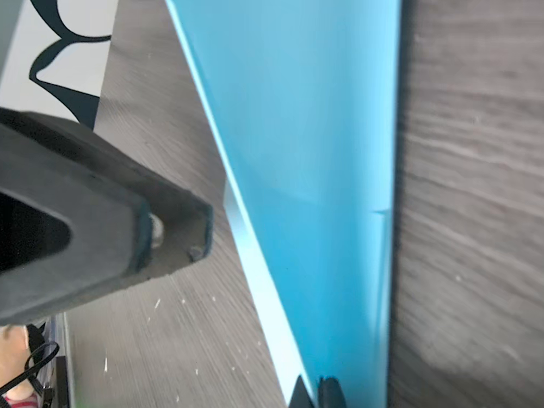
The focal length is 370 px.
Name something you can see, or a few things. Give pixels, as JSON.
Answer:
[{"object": "paper", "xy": [308, 82]}]

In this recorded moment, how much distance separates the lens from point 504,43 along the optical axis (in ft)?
0.218

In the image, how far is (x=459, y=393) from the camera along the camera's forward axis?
7.1 cm

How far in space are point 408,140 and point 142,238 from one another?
65 millimetres

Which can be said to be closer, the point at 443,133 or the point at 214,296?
the point at 443,133

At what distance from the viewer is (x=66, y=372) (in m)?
0.468

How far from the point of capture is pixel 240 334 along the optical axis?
14.8 cm

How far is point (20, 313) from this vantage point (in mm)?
91

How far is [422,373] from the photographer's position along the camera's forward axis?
0.257 feet

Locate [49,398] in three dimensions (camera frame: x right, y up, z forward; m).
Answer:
(-0.240, -0.200, 0.457)

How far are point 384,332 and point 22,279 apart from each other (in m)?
0.082

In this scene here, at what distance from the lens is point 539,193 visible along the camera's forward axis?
6.0 centimetres

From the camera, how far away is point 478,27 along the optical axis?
0.071m

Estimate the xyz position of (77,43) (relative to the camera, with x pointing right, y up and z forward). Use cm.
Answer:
(-27.9, 22.2, 57.9)

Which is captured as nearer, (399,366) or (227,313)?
(399,366)

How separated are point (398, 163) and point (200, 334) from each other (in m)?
0.129

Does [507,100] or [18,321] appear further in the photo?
[18,321]
